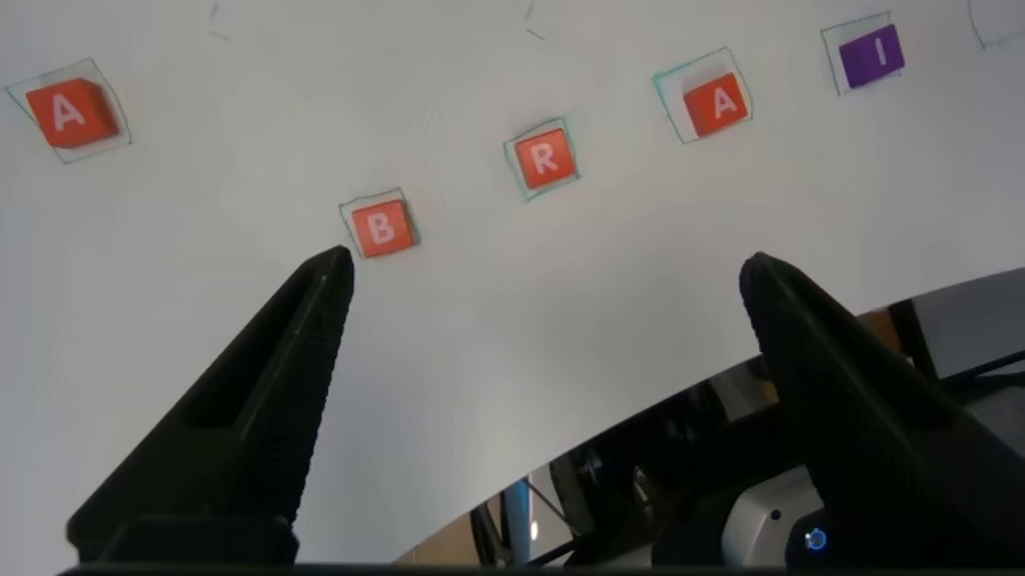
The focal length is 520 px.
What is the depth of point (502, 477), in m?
0.35
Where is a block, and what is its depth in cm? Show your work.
Position in the image: (69, 103)
Opposite edges: (62, 83), (81, 144)
Size in pixels = √((81 - 62)² + (144 - 83)²) = 64 px
Real size ≈ 3.2 cm
Depth = focal length · real size / size in pixels = 520 · 3.2 / 64 = 26.0 cm
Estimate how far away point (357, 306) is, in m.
0.33
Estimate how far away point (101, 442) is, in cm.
31.6
